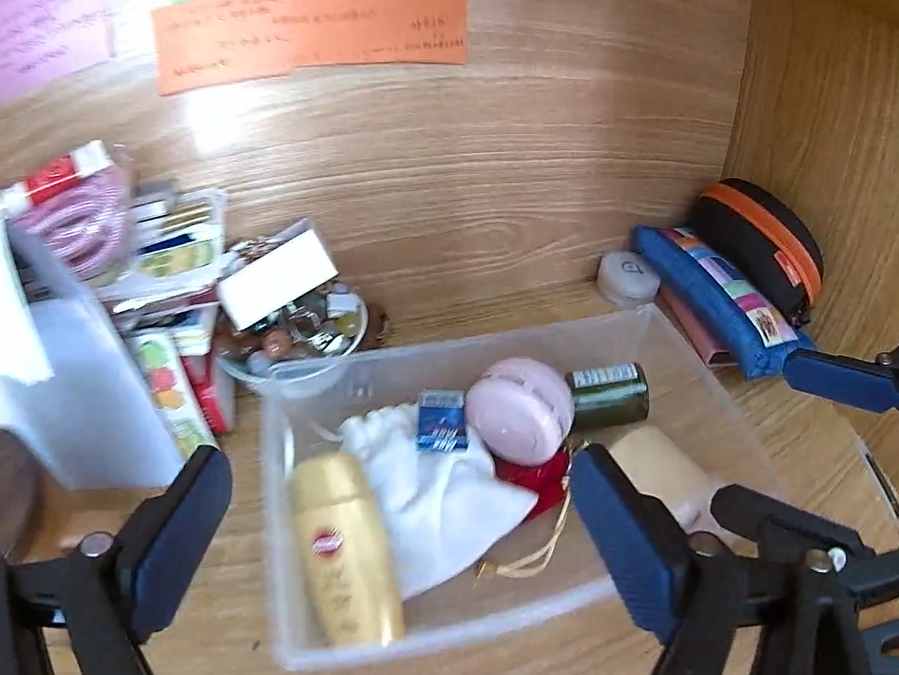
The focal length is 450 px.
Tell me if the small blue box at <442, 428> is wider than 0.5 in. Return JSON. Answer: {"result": true}
